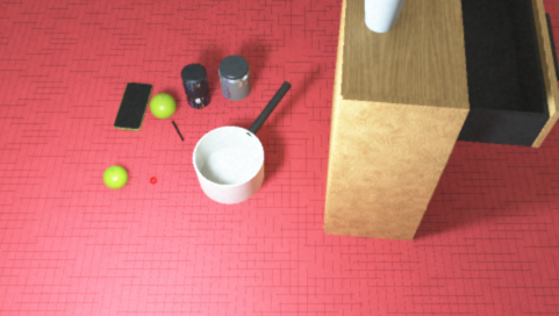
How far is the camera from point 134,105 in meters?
1.658

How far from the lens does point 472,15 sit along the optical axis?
1264 mm

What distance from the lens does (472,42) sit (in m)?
1.226

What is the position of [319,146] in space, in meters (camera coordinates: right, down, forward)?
(0.105, -0.029, 1.591)

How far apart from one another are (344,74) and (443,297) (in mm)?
641

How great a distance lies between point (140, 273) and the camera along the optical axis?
142.0 centimetres

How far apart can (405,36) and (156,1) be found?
1.038 m

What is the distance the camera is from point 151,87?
1687mm

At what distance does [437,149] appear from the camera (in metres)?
1.094

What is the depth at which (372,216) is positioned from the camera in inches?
53.51

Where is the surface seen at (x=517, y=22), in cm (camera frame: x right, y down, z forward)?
(48.3, -27.4, 120.9)

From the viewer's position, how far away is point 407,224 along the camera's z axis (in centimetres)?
137.7

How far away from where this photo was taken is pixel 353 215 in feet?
4.474

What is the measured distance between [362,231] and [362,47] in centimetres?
53.3

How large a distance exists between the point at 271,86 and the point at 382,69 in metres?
0.698

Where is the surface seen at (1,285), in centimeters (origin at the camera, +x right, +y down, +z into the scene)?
(-63.6, 29.2, 141.1)
